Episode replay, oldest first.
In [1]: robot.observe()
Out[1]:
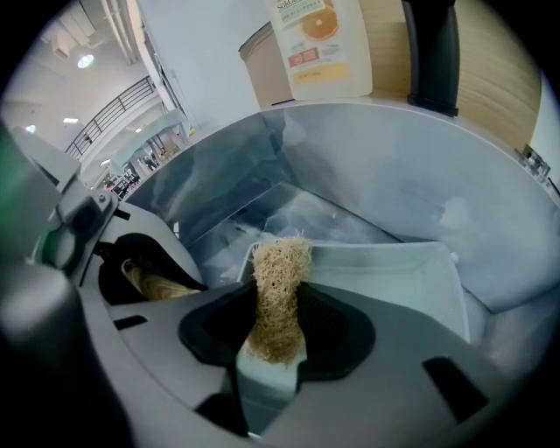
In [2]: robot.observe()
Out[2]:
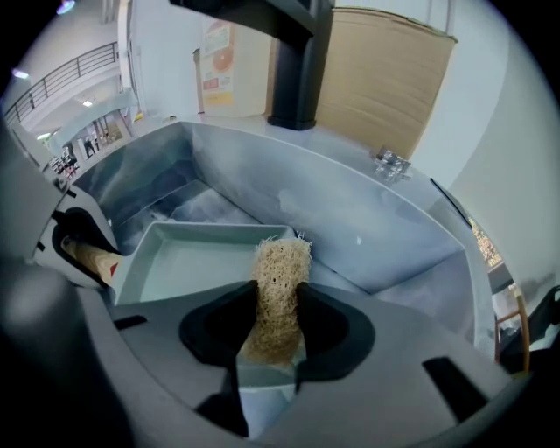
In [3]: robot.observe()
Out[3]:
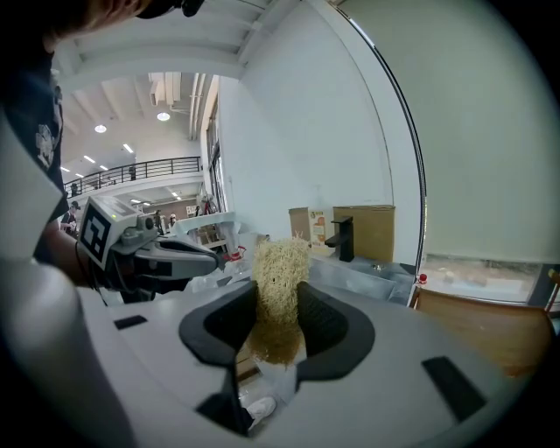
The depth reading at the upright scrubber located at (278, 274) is 9.4cm.
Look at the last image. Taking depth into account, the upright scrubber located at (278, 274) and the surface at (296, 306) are 2.9cm apart.
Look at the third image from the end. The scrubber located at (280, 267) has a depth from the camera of 9.8cm.
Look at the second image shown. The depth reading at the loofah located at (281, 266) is 9.9cm.
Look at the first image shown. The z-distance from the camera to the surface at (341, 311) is 5.1cm.
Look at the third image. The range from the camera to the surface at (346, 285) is 42.9cm.
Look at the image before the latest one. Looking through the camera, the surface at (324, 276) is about 16.5cm away.
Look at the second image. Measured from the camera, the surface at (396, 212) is 7.5cm away.
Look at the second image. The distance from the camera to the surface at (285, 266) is 9.9cm.
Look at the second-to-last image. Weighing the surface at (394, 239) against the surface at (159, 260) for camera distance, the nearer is the surface at (394, 239).
